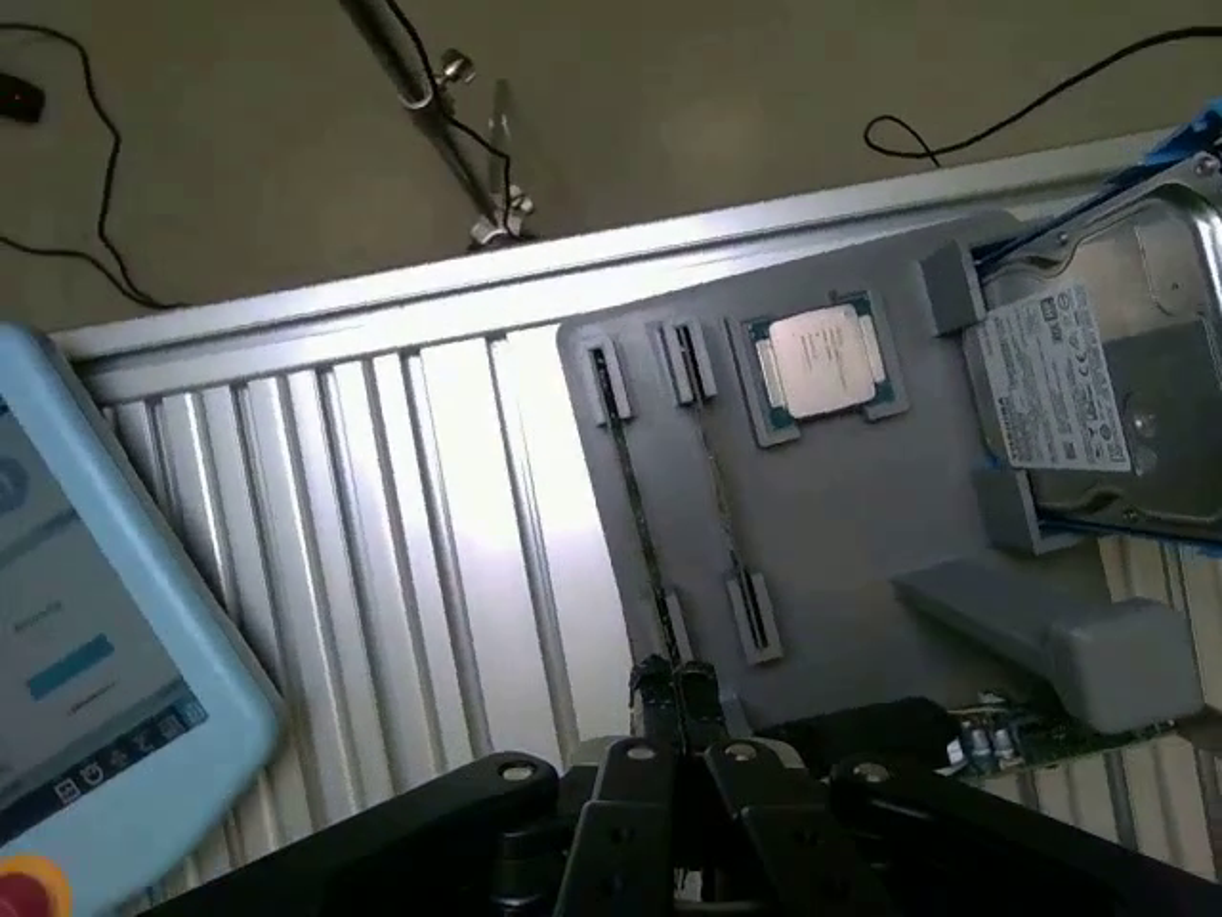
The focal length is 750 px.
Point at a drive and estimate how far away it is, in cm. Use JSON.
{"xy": [1108, 383], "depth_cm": 22.7}
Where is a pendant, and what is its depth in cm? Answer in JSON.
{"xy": [86, 640], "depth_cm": 30.1}
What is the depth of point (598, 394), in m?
0.299
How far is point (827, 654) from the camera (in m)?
0.322
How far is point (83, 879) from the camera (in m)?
0.302
